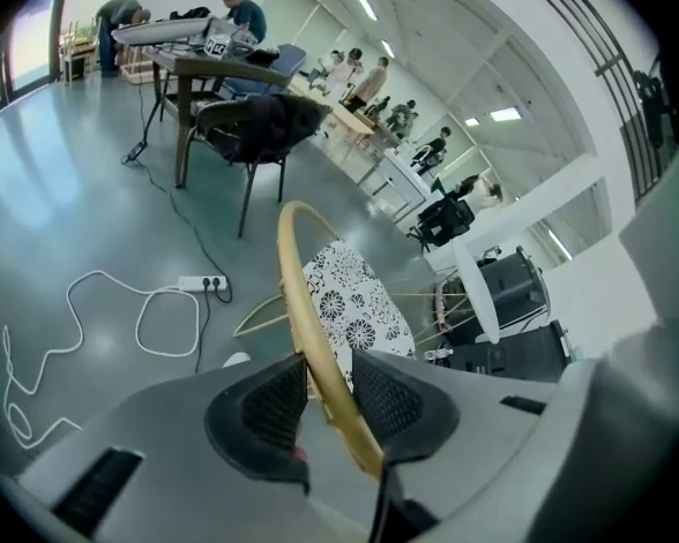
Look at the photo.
camera depth of pixel (179,236): 65 cm
dark chair in view: Yes
